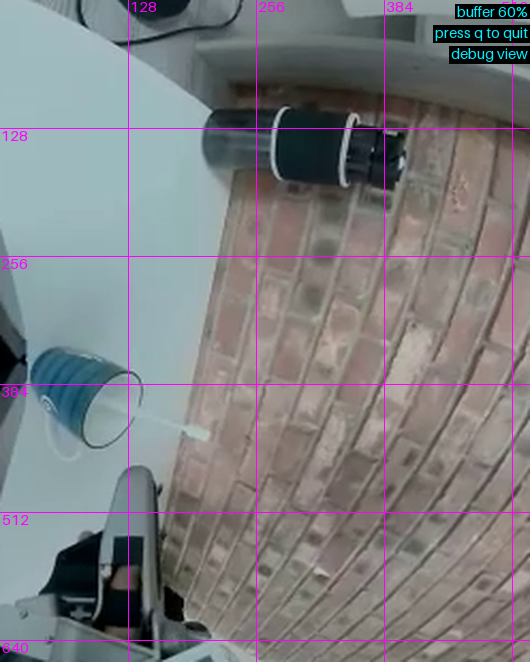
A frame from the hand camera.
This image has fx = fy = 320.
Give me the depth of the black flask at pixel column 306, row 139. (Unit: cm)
35.3 centimetres or so.

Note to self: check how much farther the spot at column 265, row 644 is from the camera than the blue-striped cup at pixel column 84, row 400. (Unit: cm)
Something like 49.5 centimetres.

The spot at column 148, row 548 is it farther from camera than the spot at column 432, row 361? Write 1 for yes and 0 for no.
0

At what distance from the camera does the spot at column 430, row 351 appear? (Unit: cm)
Maybe 47.2 centimetres.

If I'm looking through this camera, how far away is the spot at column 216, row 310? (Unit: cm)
56.9 centimetres, roughly.

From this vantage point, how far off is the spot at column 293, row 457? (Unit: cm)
Approximately 57.7 centimetres.

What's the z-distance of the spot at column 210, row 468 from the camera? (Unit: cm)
64.8 centimetres or so.

